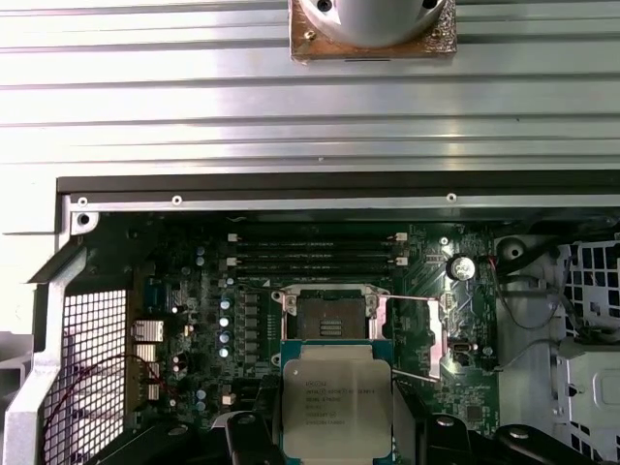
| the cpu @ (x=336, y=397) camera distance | 0.151 metres |
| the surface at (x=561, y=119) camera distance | 0.362 metres |
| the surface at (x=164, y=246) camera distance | 0.346 metres |
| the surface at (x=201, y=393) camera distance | 0.326 metres |
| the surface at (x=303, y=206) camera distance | 0.193 metres |
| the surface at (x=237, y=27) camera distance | 0.380 metres |
